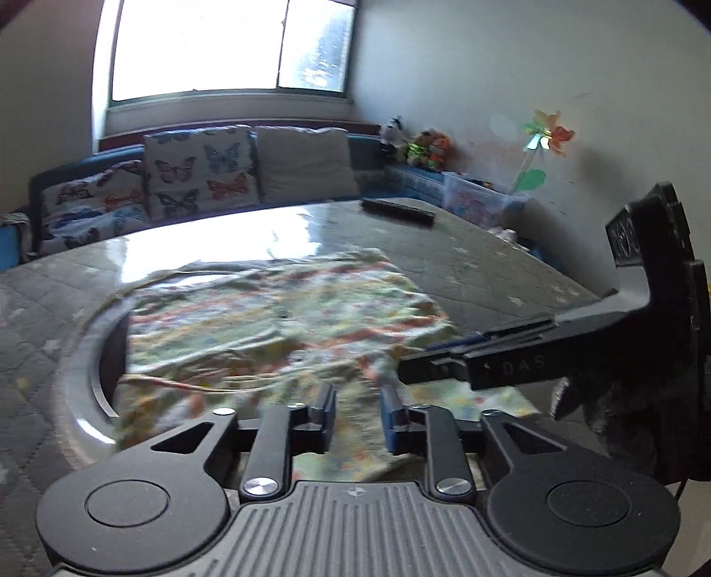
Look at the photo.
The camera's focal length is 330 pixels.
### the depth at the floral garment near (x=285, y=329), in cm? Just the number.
32.2

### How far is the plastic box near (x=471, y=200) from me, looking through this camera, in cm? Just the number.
160.9

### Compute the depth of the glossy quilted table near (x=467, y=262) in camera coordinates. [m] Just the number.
0.525

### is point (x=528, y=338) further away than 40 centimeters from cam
no

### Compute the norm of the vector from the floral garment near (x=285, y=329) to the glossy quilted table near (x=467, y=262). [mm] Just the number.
339

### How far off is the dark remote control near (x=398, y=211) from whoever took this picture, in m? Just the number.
0.679

